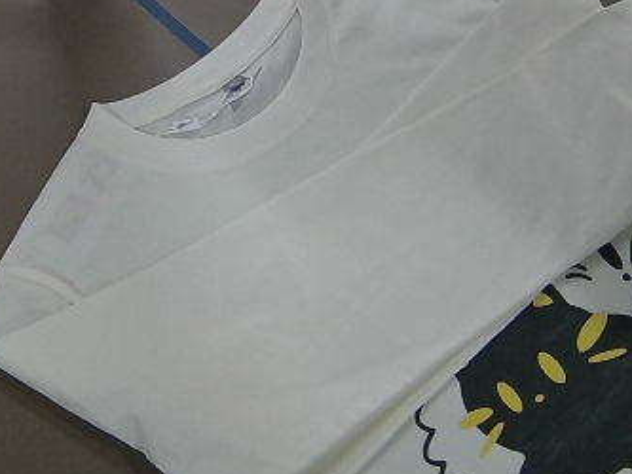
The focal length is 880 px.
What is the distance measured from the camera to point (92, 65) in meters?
0.60

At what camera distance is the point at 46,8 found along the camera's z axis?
0.62 m

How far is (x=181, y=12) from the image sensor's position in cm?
62.3

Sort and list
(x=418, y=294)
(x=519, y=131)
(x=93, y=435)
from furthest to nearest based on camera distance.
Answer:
1. (x=519, y=131)
2. (x=418, y=294)
3. (x=93, y=435)

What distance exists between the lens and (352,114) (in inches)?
23.42

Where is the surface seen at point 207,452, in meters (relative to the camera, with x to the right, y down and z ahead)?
(-0.061, 0.120, 0.504)

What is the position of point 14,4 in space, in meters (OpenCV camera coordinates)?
(-0.221, -0.170, 0.618)

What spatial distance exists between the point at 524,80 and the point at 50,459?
38.9cm

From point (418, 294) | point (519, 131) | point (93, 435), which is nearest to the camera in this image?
point (93, 435)

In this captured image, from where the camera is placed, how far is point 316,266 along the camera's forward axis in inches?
21.66

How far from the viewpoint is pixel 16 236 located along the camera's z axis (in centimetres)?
55.0

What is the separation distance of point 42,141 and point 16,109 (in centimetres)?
3.3

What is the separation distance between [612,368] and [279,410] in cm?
19.1

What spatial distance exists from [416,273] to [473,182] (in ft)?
0.24

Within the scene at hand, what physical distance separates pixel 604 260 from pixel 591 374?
0.236 feet

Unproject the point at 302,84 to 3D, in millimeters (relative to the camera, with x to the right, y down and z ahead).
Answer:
(-9, -105, 603)

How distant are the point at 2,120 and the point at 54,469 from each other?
236mm

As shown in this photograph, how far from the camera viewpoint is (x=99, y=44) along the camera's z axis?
60.9 cm

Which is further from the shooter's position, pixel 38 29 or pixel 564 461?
pixel 38 29

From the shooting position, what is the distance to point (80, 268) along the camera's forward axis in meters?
0.54

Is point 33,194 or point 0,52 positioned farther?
point 0,52

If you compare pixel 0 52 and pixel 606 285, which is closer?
pixel 606 285

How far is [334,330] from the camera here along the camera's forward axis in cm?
53.4
